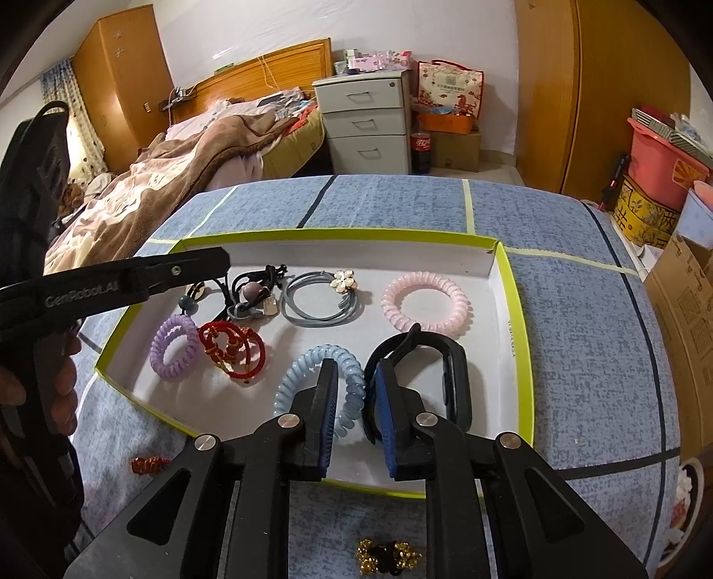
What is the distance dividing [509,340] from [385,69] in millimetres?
1474

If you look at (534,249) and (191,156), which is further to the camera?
(191,156)

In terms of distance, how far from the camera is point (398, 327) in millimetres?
161

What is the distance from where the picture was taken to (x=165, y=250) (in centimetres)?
28.4

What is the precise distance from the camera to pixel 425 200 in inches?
9.74

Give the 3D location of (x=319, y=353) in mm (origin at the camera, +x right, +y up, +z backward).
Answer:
(-19, -29, -142)

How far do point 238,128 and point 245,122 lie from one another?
0.183 meters

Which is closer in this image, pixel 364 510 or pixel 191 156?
pixel 364 510

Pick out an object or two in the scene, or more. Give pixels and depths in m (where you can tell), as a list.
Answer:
- drawer cabinet [363,123]: 1.055 m
- table [579,356]: 0.127 m
- cola bottle [421,152]: 1.228 m
- bed [187,165]

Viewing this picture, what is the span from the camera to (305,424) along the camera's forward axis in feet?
0.251

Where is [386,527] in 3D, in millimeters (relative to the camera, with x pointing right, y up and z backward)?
(15, -107, -95)

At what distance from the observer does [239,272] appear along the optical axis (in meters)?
0.220

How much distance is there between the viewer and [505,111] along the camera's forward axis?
43.86 inches

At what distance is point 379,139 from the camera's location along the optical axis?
1.107 metres

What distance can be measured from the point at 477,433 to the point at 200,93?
235.3 cm

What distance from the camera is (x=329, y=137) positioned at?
3.759ft

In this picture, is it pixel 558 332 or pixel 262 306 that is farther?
pixel 262 306

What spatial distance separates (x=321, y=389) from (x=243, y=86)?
2.001 m
